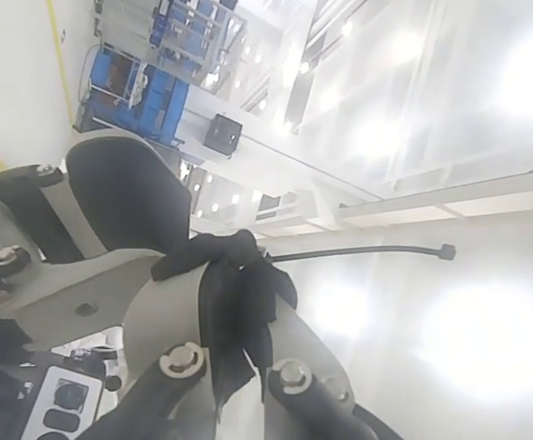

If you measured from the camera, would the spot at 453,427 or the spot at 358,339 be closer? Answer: the spot at 453,427
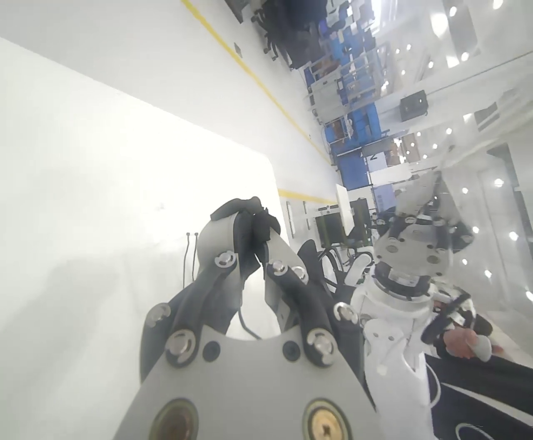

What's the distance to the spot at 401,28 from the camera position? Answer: 4.29 m
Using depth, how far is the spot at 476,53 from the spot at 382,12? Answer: 2.19 m
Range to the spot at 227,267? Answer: 0.09 m
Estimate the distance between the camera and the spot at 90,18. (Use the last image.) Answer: 0.92 m
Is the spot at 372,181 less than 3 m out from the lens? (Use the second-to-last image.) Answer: no
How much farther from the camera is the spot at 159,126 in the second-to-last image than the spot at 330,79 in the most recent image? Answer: 1.38 m
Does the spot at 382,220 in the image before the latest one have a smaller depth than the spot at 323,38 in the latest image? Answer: no
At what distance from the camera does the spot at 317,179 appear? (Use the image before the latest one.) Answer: 6.51 m
